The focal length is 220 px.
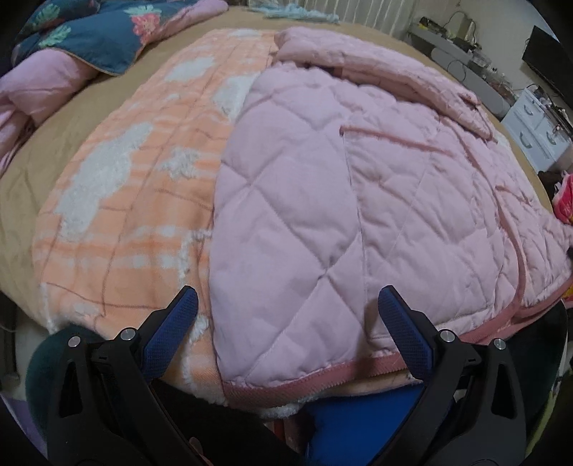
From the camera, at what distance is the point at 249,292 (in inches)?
3.95

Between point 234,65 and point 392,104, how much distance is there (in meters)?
0.270

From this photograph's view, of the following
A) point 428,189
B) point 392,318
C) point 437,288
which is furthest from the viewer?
point 428,189

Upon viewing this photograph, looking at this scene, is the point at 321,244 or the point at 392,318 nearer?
the point at 392,318

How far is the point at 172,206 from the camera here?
0.437 ft

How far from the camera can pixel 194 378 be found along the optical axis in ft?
0.281

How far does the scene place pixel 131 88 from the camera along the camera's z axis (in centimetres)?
26.2

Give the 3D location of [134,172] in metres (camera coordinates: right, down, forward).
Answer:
(-0.132, -0.048, 0.154)

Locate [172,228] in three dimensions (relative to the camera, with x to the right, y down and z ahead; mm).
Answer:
(-71, 0, 126)

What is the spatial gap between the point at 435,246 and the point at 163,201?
18.8 cm

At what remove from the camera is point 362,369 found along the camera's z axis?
4.03 inches

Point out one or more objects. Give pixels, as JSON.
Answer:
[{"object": "bed", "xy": [89, 107]}, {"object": "floral quilt", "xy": [100, 32]}]

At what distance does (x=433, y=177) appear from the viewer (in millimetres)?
151

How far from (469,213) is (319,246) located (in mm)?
147

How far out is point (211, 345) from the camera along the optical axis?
96 mm

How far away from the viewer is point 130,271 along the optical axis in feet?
0.361

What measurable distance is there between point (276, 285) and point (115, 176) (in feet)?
0.564

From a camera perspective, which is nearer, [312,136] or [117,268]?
[117,268]
